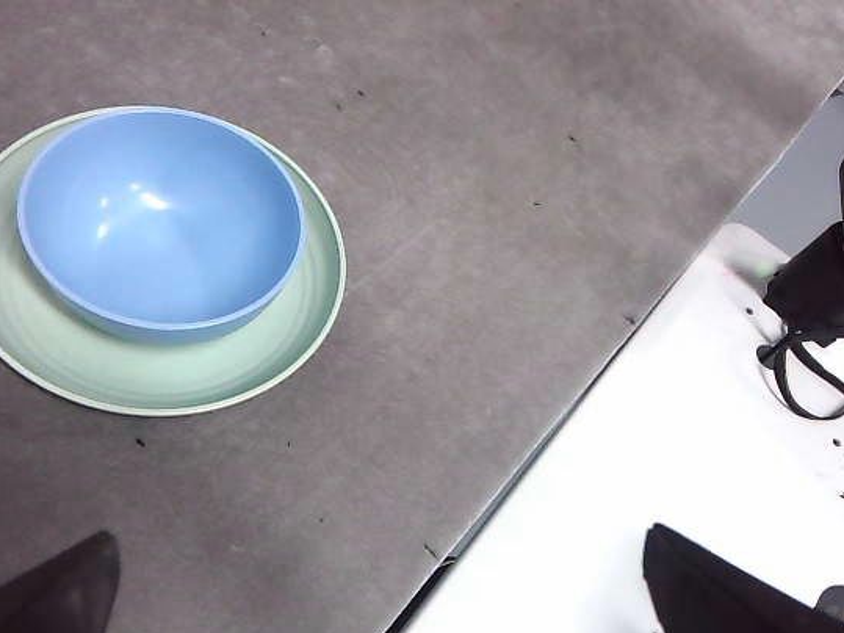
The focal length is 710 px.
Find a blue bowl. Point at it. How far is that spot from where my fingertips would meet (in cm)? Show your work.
Where the fingertips would meet: pixel (390, 547), depth ≈ 12.3 cm
Blue bowl: pixel (162, 218), depth ≈ 41.3 cm
Ahead = object depth − fingertip depth = 41.3 − 12.3 = 29.0 cm
Right of the fingertips ≈ -13.0 cm
Down from the fingertips ≈ -12.1 cm
Straight-line distance = √(ahead² + right² + down²) = √(29.0² + (-13.0)² + (-12.1)²) = 34.0 cm
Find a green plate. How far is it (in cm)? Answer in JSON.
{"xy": [102, 372], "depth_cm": 36.3}
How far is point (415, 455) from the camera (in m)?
0.395
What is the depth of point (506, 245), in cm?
48.2
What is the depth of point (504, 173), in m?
0.513
